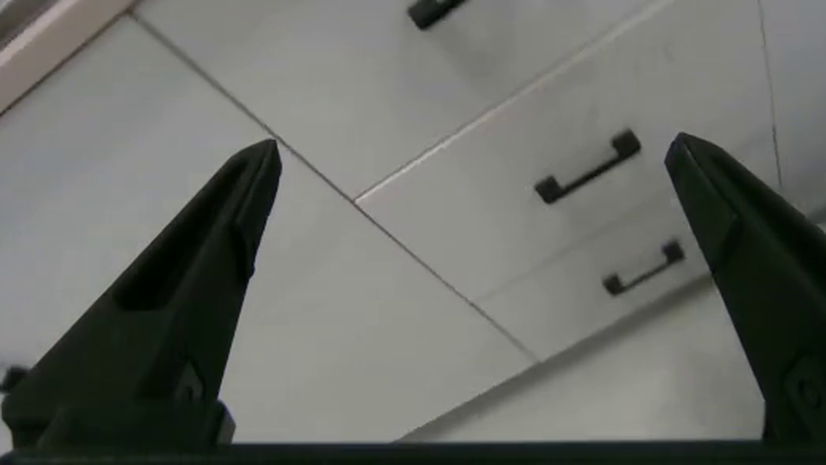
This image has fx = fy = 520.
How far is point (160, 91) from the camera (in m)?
0.35
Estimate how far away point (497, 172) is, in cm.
44.0
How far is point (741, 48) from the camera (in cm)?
40.9
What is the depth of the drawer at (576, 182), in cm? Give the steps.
True size ≈ 33.4 cm
Endpoints: (438, 272), (764, 60)
Apparent size = √((764 − 438)² + (272 − 60)²) = 389 px
Distance from the camera = focal length × true size / apparent size = 520 × 33.4 / 389 = 44.6 cm
